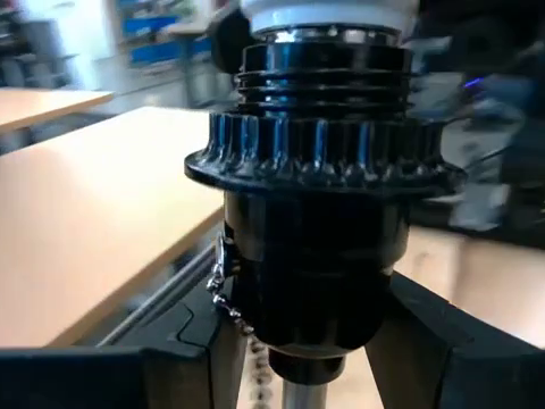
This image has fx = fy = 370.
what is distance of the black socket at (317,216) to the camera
~66 millimetres
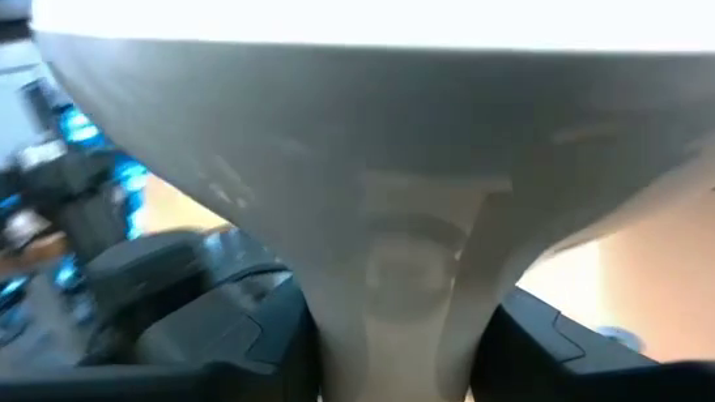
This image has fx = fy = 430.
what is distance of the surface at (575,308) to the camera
~696 millimetres
